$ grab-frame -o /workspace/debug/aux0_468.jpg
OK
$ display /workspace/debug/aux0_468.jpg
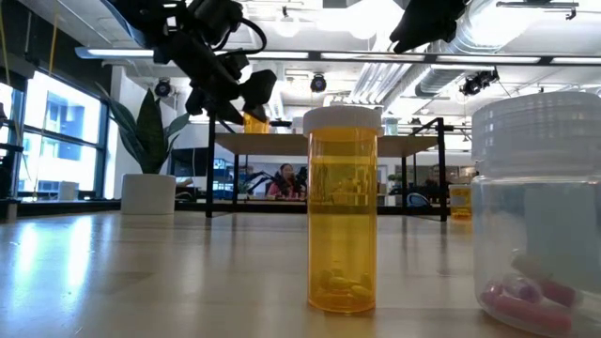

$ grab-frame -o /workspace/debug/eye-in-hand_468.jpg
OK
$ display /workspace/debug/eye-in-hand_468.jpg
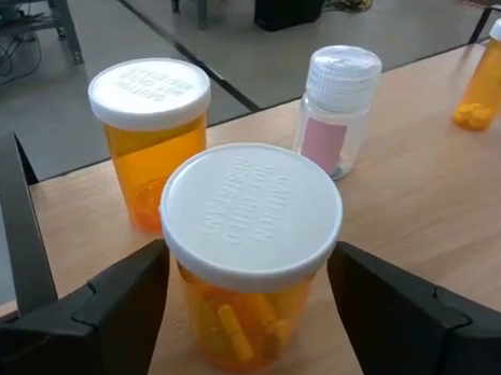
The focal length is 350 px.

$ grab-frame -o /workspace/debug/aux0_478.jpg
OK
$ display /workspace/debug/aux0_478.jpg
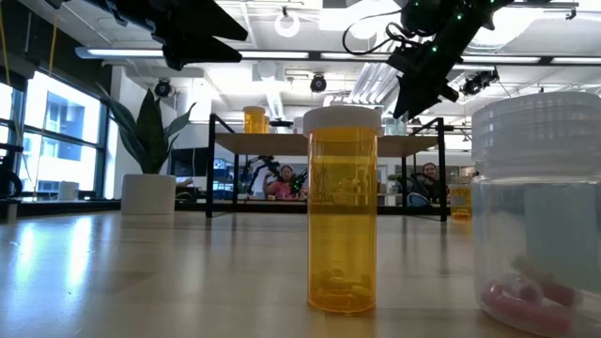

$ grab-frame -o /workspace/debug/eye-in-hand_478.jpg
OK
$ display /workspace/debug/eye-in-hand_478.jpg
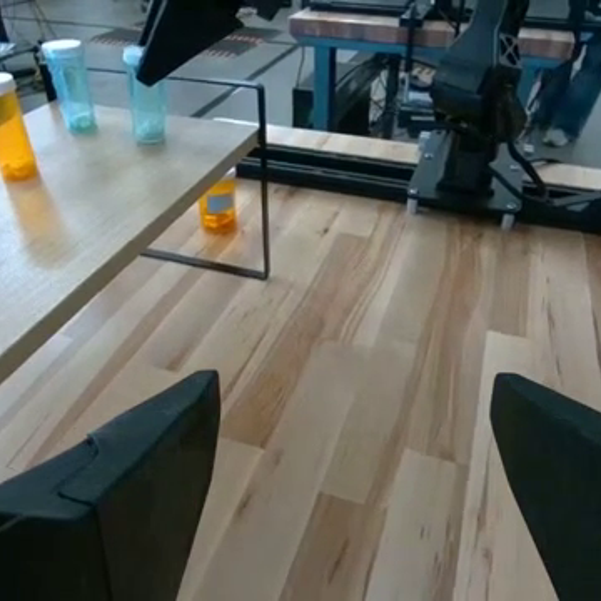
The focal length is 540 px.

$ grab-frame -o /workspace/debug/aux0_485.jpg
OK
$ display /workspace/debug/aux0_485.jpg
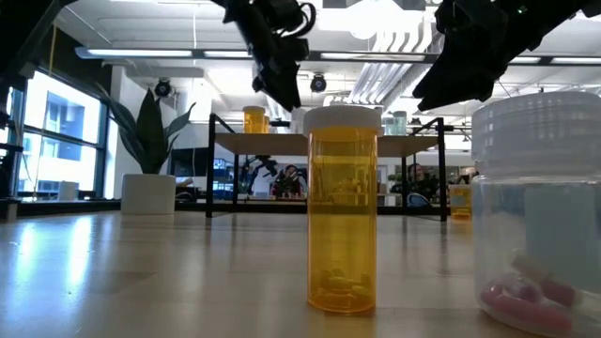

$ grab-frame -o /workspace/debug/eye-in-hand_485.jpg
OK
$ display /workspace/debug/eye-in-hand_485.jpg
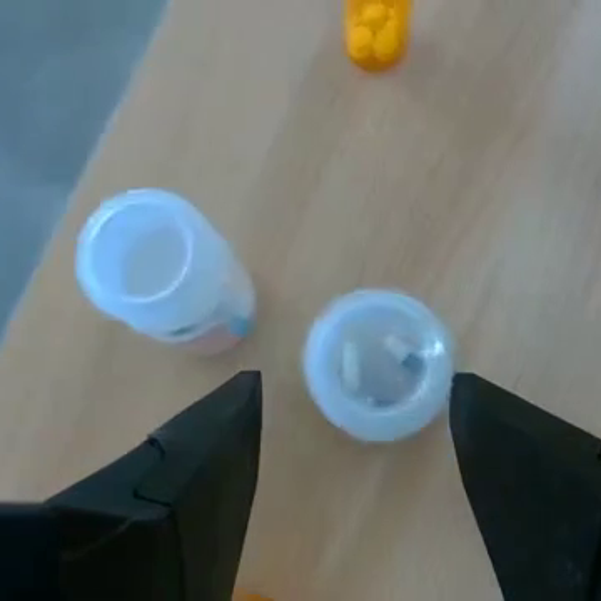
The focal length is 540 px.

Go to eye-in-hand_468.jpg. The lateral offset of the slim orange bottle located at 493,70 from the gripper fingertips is 0.15 m to the right.
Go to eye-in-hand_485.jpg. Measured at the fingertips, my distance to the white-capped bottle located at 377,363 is 0.06 m.
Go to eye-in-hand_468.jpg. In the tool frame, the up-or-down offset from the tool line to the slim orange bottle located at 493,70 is 0.06 m up.
